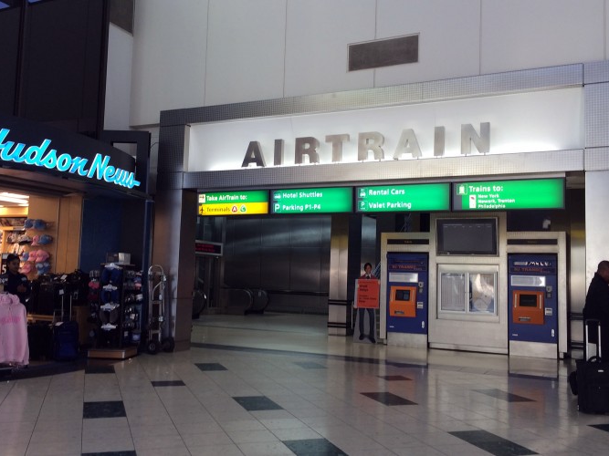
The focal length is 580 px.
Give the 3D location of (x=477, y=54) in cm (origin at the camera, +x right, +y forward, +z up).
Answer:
(223, 745, 225)

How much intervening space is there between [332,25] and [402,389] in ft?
17.1

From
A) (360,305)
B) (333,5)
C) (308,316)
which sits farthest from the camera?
(308,316)

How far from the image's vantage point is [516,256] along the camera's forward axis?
9.72 m

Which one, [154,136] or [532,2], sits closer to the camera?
[532,2]

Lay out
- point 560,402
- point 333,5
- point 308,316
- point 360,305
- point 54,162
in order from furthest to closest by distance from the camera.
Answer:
point 308,316 > point 360,305 > point 333,5 > point 54,162 > point 560,402

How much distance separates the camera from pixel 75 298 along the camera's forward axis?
26.6 ft

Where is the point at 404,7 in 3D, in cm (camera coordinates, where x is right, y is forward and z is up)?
(137, 792, 303)

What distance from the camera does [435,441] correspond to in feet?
14.2

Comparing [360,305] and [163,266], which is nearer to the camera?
[163,266]

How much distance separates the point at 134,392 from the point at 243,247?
549 inches

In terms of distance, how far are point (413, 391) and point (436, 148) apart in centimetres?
316

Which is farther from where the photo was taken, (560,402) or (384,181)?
(384,181)

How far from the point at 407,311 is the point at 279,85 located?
4601 mm

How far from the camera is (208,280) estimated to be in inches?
730

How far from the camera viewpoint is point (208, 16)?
936 cm

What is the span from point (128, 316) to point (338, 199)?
11.2 feet

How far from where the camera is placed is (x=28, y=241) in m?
8.94

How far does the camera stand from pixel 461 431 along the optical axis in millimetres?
4659

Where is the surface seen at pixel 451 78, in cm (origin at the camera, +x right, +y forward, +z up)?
(191, 748, 194)

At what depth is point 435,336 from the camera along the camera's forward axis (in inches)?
402

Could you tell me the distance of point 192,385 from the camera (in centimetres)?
621

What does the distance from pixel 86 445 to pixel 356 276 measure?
11420 millimetres
